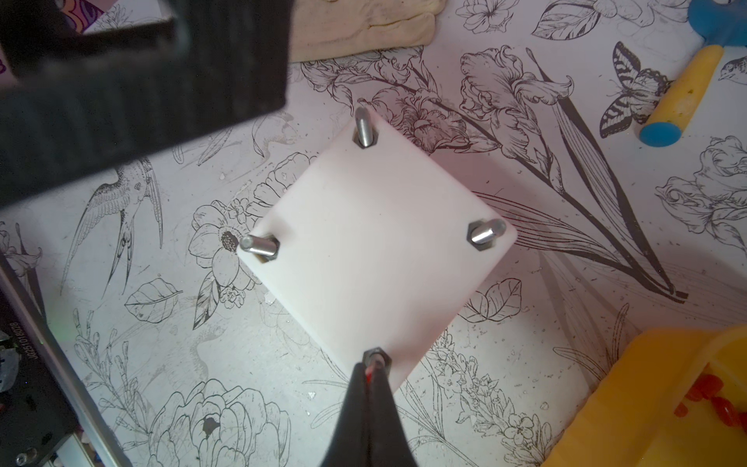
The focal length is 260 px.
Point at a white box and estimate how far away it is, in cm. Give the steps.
Position in the image: (376, 242)
Opposite edges: (306, 331), (440, 166)
Apparent size = sqrt((440 - 306)^2 + (331 - 166)^2) = 213 px
True size: about 10.5 cm
Depth = focal length * true size / apparent size = 260 * 10.5 / 213 = 12.8 cm
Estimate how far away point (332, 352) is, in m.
0.13
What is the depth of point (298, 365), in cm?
23.5
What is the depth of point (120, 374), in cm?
24.9
